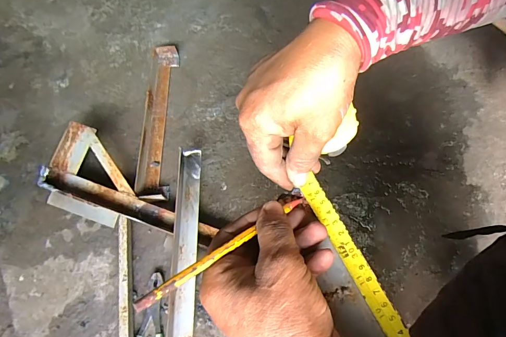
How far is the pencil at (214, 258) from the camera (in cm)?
23.1
